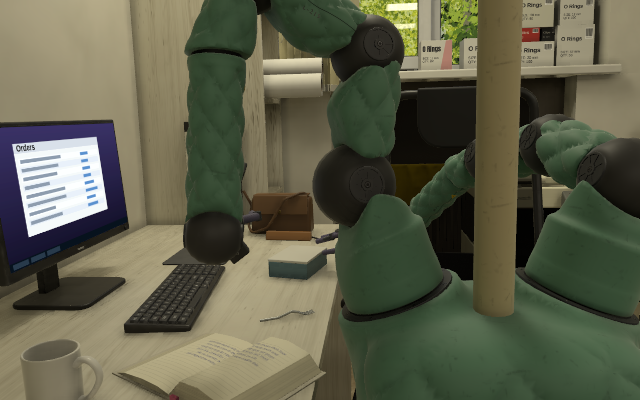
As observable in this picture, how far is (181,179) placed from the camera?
2178 millimetres

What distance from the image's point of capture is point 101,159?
1460mm

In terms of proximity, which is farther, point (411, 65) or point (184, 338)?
point (411, 65)

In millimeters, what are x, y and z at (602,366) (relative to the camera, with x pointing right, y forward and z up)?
(310, 597, -182)

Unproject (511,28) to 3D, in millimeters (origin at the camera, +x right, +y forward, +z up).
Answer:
(223, 636, 200)

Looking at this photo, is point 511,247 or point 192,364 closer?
point 511,247

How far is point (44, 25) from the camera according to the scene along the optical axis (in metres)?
1.54

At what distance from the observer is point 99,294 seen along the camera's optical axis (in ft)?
4.29

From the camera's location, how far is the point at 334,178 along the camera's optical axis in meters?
0.72

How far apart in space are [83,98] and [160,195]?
0.56 m

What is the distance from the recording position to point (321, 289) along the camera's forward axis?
134.2 cm

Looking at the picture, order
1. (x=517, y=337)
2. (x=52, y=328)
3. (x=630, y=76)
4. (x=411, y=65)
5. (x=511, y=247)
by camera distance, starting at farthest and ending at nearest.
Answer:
1. (x=411, y=65)
2. (x=630, y=76)
3. (x=52, y=328)
4. (x=511, y=247)
5. (x=517, y=337)

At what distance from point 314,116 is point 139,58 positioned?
2.598 ft

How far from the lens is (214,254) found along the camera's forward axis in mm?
689

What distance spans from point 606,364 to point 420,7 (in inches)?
94.70

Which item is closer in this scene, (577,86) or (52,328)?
(52,328)

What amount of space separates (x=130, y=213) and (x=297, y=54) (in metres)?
0.96

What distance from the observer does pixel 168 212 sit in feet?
7.23

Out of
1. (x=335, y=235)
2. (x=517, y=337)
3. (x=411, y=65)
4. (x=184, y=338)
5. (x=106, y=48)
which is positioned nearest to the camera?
(x=517, y=337)

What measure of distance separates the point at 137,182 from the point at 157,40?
1.819 feet

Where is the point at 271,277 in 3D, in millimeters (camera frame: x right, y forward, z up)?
(-129, 1452, -206)

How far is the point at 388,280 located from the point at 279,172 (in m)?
1.84

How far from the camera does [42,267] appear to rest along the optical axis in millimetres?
1174
